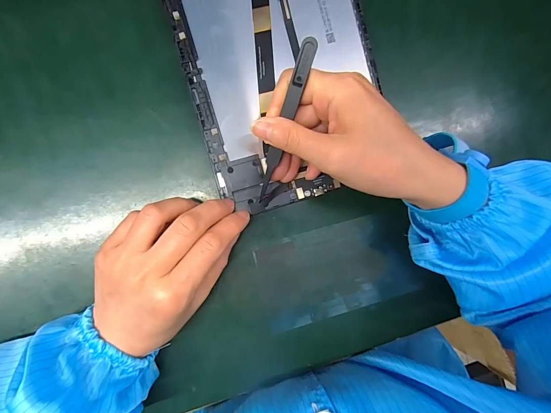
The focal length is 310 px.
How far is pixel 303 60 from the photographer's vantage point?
187 millimetres

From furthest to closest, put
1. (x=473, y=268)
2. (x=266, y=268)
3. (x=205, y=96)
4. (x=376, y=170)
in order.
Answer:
(x=266, y=268)
(x=205, y=96)
(x=473, y=268)
(x=376, y=170)

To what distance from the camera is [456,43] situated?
296 millimetres

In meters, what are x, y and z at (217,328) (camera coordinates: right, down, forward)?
(-0.052, 0.109, 0.272)

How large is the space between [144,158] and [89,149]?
44 millimetres

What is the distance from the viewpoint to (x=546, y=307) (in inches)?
9.01

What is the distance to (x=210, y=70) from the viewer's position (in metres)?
0.237

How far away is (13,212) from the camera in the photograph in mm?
245

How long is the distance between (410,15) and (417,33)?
17 mm

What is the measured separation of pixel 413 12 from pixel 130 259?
1.070 feet

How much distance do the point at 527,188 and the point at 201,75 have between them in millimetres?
245

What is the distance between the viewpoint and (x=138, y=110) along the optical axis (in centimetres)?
25.5

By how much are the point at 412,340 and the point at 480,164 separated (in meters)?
0.247

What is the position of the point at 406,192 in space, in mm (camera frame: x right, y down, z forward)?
(84, -9, 194)

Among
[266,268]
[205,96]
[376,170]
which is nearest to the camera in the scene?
[376,170]

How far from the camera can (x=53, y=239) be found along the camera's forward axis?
249 millimetres

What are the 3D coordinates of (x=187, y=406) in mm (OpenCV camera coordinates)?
(-79, 181, 276)

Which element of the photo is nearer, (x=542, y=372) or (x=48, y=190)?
(x=542, y=372)

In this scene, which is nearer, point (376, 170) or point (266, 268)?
point (376, 170)

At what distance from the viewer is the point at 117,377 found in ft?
0.709

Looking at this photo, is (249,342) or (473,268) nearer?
(473,268)

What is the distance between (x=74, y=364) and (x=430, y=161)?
0.267m

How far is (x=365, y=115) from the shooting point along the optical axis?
181 millimetres
